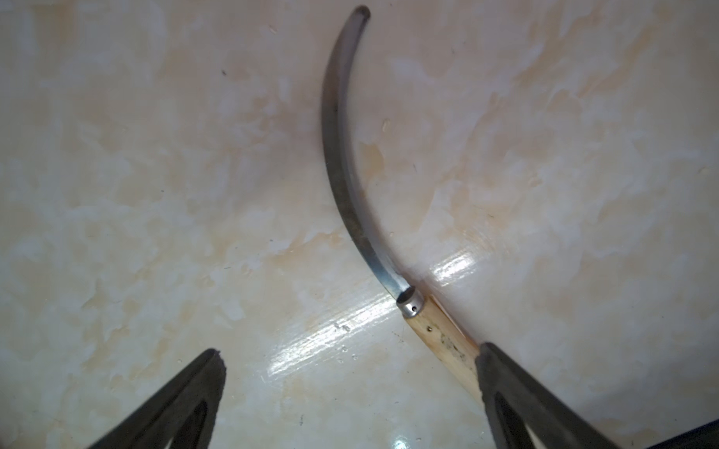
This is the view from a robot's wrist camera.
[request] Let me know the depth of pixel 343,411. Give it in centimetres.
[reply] 20.3 centimetres
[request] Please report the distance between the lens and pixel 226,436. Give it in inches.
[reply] 8.3 inches
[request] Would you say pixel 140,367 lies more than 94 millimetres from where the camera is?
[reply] yes
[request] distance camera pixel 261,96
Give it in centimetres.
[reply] 16.1 centimetres
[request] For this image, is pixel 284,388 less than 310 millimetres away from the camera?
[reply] yes
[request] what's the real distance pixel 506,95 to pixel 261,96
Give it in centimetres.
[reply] 15.1 centimetres
